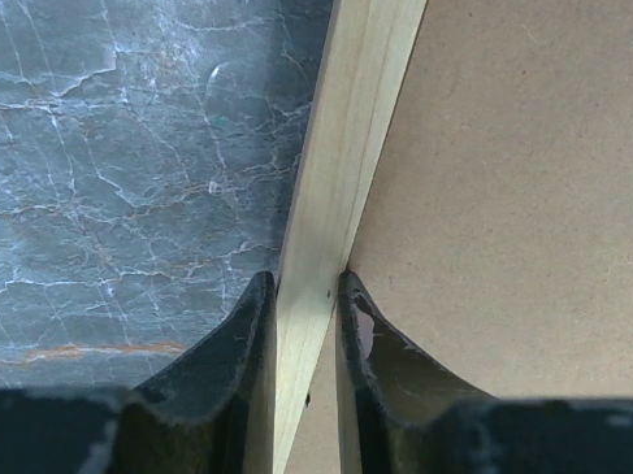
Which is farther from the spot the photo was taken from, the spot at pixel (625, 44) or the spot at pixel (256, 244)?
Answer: The spot at pixel (256, 244)
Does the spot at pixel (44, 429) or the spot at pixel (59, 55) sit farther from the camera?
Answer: The spot at pixel (59, 55)
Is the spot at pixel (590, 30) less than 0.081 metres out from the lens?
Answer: No
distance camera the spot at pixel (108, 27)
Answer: 0.116 metres
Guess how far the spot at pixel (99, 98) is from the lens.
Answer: 0.126 metres
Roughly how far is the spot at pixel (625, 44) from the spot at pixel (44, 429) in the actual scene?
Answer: 0.122 metres
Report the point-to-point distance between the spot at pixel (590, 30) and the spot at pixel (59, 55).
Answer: 0.111 metres
